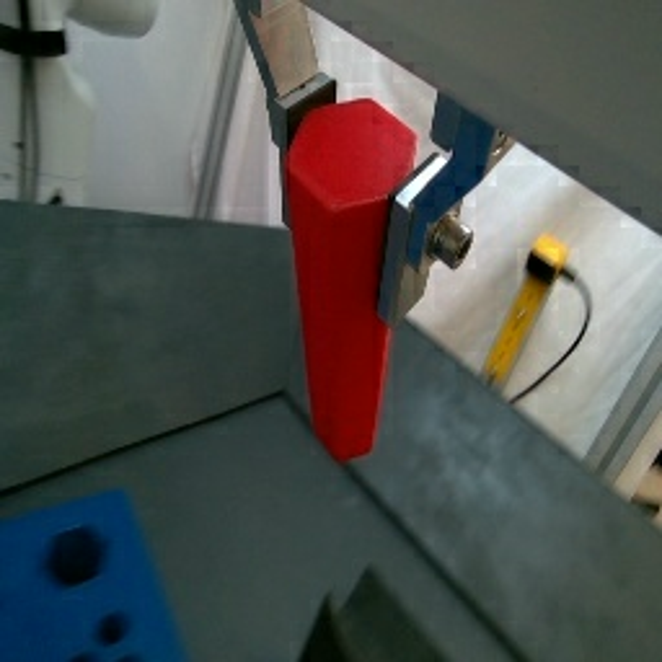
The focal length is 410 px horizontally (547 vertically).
how far away is the point at (469, 433) from the point at (466, 283)
1: 44.4 cm
2: 21.0 cm
3: 9.9 cm
4: 93.8 cm
2
Give me the depth of the point at (109, 347).
1: 44.8 cm
2: 82.3 cm
3: 151.3 cm
4: 24.4 cm
1
From where the camera stands, is the point at (466, 283) or the point at (45, 427) closer?
1: the point at (45, 427)
2: the point at (466, 283)
1
Give me the depth of the point at (386, 459).
1: 36.9 cm
2: 57.9 cm
3: 15.0 cm
4: 23.5 cm
2
What distance separates the point at (469, 433) from the camera?
1: 57.3 cm
2: 111.4 cm
3: 15.2 cm
4: 29.5 cm
1
